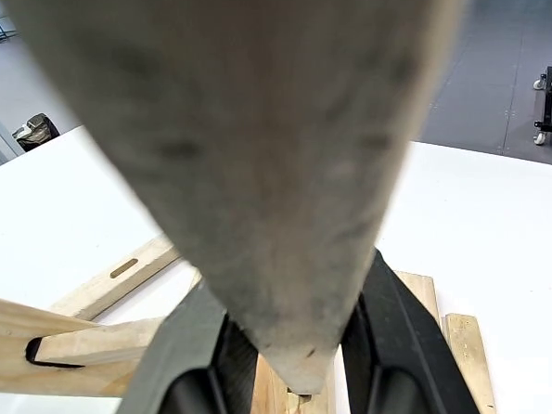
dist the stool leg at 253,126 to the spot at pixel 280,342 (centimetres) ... 5.5
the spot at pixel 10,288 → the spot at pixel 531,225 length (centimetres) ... 59.5
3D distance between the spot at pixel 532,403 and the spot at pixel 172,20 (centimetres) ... 27.4
